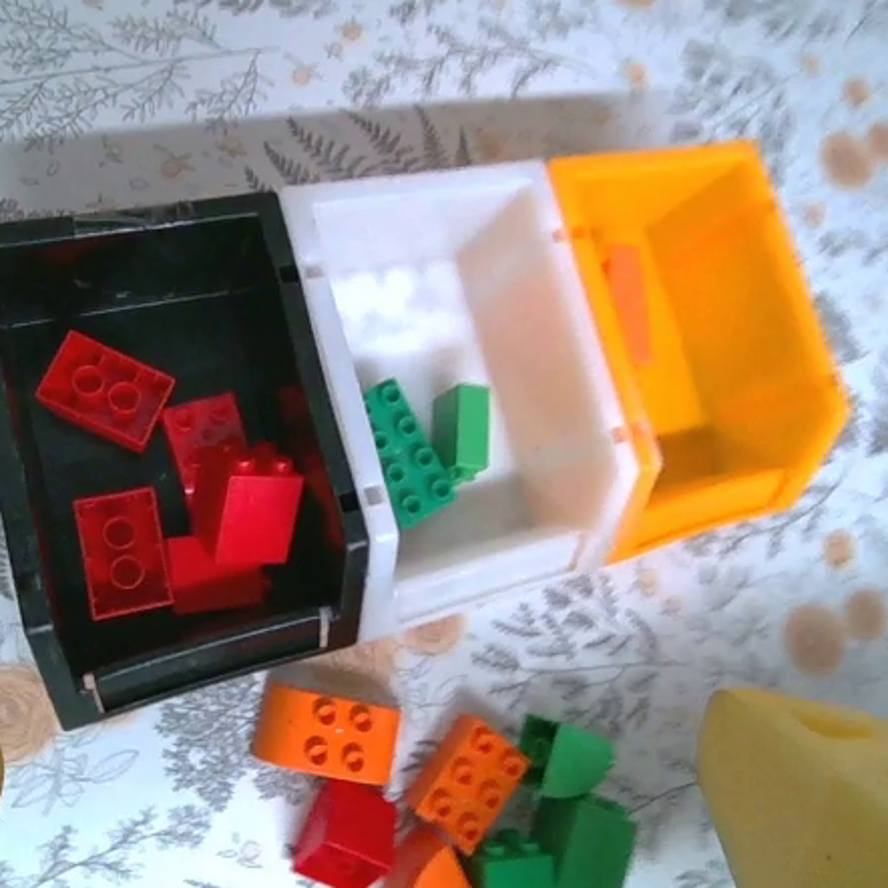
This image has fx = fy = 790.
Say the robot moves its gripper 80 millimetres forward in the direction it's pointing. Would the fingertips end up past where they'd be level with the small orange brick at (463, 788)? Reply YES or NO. NO
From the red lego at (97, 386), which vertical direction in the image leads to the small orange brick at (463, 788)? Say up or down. down
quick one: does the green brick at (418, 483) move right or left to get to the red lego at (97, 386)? left
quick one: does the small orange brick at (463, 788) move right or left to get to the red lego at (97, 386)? left
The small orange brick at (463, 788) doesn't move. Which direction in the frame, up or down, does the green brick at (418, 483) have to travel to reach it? down
